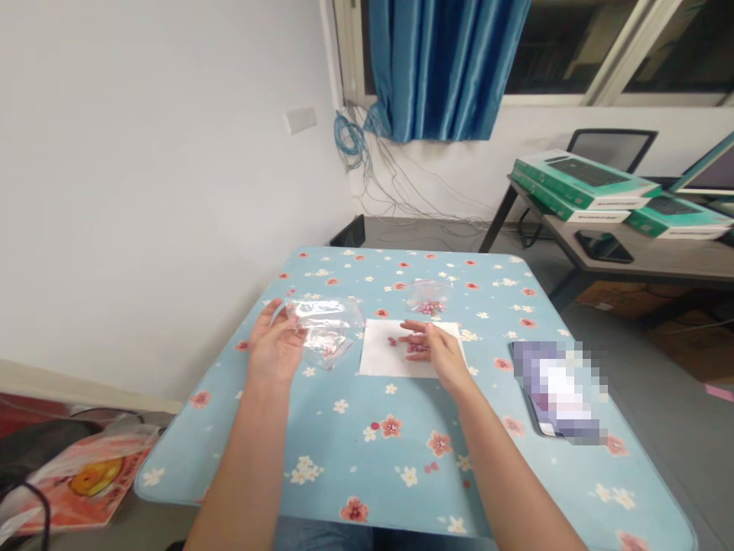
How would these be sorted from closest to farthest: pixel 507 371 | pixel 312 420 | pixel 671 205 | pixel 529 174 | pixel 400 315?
pixel 312 420 → pixel 507 371 → pixel 400 315 → pixel 671 205 → pixel 529 174

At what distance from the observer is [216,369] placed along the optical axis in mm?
396

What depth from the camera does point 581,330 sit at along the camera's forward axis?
1178mm

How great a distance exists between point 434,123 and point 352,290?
1.65m

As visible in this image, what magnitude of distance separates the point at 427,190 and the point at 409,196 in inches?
6.32

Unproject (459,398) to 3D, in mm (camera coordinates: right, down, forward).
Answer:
(113, 201, 292)

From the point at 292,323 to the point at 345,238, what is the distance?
112.5cm

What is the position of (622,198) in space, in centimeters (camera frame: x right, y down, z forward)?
(64.5, -25.9, 58.4)

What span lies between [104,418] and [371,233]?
185.6 cm

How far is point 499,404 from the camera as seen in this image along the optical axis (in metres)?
0.33

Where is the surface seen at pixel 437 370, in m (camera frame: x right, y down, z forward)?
(0.091, 0.162, 0.308)

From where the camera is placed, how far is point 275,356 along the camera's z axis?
1.003 ft

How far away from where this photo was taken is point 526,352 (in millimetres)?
381

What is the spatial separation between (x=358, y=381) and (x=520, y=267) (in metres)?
0.50

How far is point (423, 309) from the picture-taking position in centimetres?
46.8

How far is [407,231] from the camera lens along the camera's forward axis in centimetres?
202.5

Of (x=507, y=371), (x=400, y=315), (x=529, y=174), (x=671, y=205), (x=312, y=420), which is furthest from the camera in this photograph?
(x=529, y=174)

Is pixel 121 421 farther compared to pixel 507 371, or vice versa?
pixel 121 421

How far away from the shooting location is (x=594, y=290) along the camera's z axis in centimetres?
124.5

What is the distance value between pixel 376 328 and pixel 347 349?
2.90 inches

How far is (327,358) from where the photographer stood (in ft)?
1.28

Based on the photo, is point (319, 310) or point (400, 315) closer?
point (319, 310)

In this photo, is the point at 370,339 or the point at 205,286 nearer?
the point at 370,339
